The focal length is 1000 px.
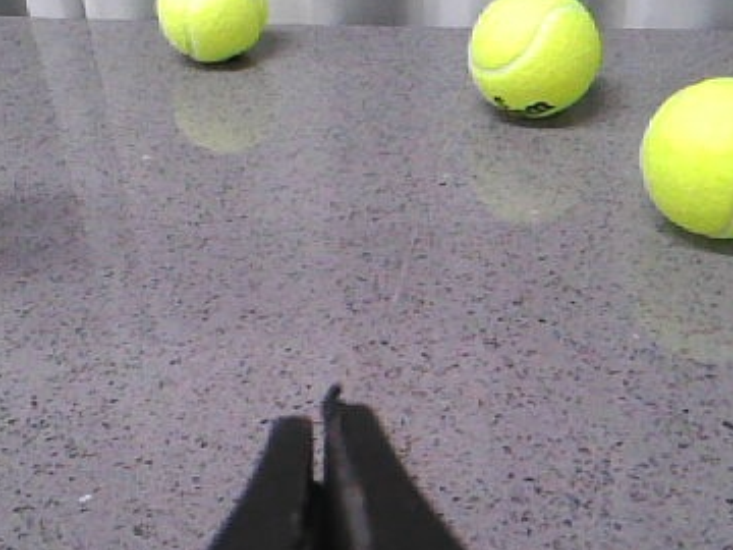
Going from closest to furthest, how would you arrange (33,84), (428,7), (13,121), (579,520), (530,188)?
(579,520), (530,188), (13,121), (33,84), (428,7)

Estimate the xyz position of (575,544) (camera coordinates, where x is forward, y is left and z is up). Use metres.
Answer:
(0.308, -0.061, -0.079)

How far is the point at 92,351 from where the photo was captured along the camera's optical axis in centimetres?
38.9

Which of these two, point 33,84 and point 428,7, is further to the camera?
point 428,7

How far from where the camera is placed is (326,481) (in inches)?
3.84

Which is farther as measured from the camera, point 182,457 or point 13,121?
point 13,121

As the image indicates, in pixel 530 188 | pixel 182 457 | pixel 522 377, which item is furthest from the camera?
pixel 530 188

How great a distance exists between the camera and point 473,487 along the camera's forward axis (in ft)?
1.072

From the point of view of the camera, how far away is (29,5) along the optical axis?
2.387ft

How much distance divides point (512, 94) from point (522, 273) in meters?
0.133

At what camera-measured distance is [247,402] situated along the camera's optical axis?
0.362 m

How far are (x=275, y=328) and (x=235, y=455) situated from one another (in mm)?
68

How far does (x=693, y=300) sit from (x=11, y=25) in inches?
20.20

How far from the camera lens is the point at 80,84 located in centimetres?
60.5

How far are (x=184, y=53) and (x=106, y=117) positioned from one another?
77mm

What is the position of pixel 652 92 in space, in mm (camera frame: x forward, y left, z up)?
(559, -157, 101)

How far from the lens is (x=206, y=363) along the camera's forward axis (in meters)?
0.381

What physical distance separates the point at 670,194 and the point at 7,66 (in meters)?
0.426

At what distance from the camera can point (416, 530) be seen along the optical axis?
8.7 centimetres

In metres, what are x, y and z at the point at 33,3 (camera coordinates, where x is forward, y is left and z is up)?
(0.722, 0.246, 0.201)

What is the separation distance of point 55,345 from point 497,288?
17.9 centimetres

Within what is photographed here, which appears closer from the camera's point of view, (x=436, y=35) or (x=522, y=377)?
(x=522, y=377)

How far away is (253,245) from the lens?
0.446 meters
